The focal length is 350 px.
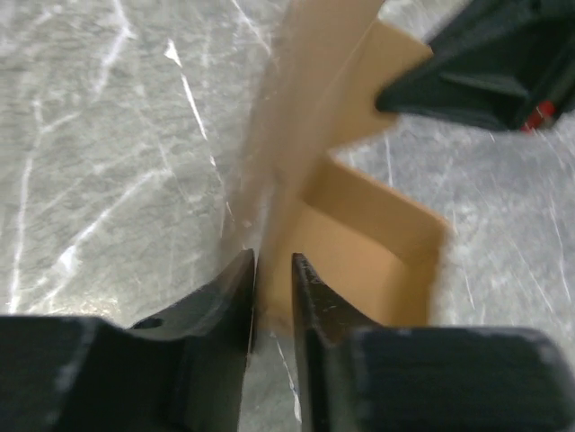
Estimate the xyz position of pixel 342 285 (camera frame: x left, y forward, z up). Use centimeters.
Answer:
(-4.5, 27.8, -5.3)

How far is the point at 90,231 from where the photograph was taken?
23.2cm

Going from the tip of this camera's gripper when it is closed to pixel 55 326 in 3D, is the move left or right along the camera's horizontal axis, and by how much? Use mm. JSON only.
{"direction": "left", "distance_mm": 19}

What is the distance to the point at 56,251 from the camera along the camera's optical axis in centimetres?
22.1

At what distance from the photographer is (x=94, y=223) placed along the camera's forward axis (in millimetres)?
234

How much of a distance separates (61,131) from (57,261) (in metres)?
0.093

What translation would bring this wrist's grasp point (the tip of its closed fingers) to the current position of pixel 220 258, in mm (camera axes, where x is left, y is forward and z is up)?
(42, 107, -12)

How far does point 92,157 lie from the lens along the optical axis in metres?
0.248

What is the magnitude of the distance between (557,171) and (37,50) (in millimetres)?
565

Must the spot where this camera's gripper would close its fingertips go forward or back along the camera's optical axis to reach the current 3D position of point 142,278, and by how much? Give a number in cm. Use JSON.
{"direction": "forward", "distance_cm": 8.4}

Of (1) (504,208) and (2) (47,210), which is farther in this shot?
(1) (504,208)

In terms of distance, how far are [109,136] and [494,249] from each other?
37.0 centimetres

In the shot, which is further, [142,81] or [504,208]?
[504,208]

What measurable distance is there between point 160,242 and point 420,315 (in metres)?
0.183

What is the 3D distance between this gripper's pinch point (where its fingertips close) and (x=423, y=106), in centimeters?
12.3

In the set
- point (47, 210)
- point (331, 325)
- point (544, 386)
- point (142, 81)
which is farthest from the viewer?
point (142, 81)

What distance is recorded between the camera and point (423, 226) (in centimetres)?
25.3

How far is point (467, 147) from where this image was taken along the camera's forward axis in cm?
39.5

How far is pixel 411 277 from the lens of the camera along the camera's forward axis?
0.268 meters

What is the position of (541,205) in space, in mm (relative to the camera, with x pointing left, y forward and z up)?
(-299, 408, 15)

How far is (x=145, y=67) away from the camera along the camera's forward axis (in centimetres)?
28.5

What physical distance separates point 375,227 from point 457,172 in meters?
0.159

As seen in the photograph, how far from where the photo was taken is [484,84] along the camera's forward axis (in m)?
0.184

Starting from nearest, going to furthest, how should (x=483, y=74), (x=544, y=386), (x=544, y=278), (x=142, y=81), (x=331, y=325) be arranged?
(x=544, y=386) → (x=331, y=325) → (x=483, y=74) → (x=142, y=81) → (x=544, y=278)

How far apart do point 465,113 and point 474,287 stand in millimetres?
199

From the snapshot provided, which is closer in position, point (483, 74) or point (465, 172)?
point (483, 74)

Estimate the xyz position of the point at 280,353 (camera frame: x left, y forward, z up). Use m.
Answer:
(0.004, 0.249, -0.096)
